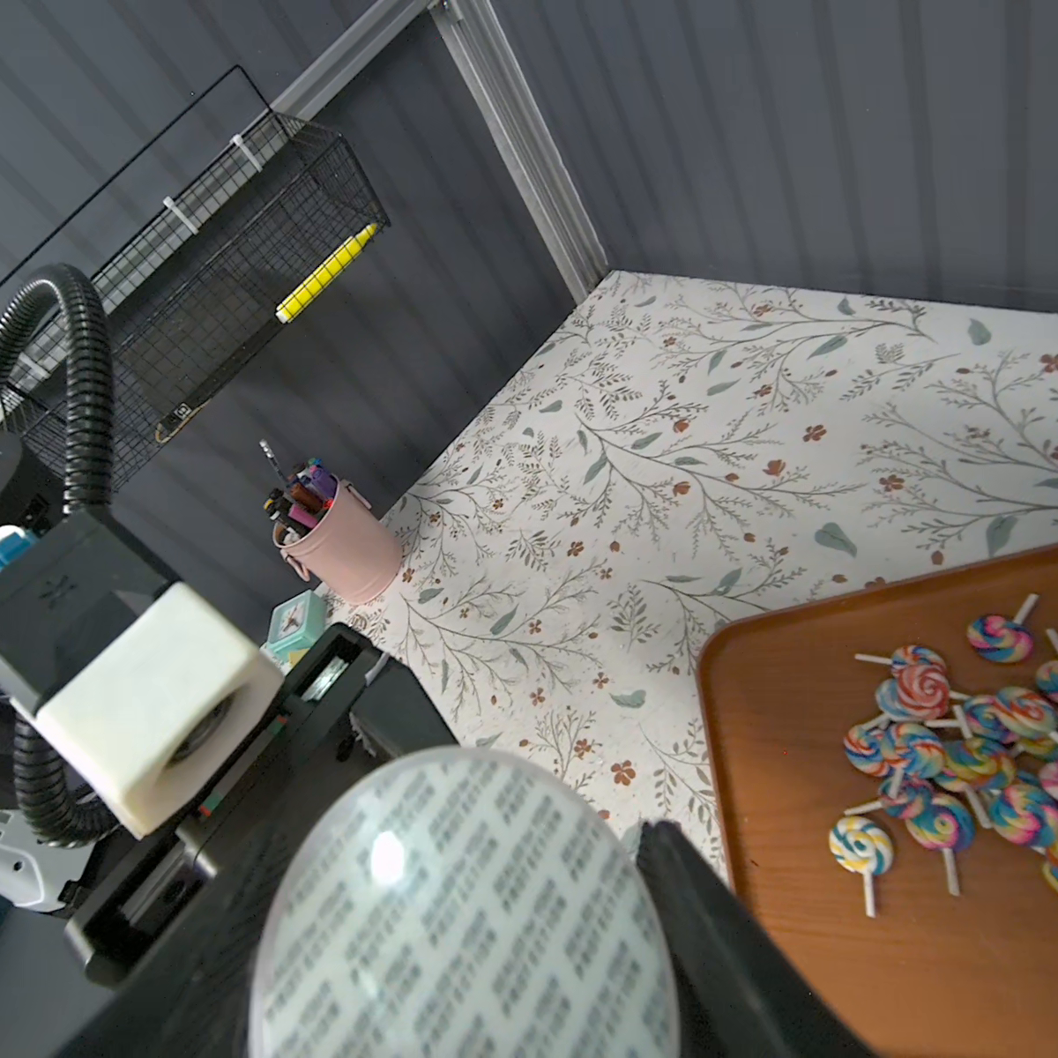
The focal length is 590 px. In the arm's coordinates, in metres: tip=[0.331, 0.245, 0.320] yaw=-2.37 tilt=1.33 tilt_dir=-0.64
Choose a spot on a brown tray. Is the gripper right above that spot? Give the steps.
Brown tray: at (995, 972)
Where the gripper would land: (476, 857)
Gap right in the picture ≈ 0.085 m
Gap up in the picture ≈ 0.032 m, after correcting for the viewing angle (in raw pixels, the point is below the landing spot)
Picture right, in the arm's axes = (cos(yaw), sin(yaw)) = (cos(-2.37), sin(-2.37)) = (-0.717, -0.697)
Picture up, in the arm's axes = (-sin(yaw), cos(yaw)) = (0.697, -0.717)
Move = gap right × picture right + gap up × picture up = 0.085 × (-0.717, -0.697) + 0.032 × (0.697, -0.717) = (-0.039, -0.082) m
Goal = tip + move = (0.331, 0.245) + (-0.039, -0.082) = (0.292, 0.163) m
Length of the move = √((-0.039)² + (-0.082)²) = 0.091 m
Lined up (within 0.02 m)? 0.091 ≥ 0.02, so no
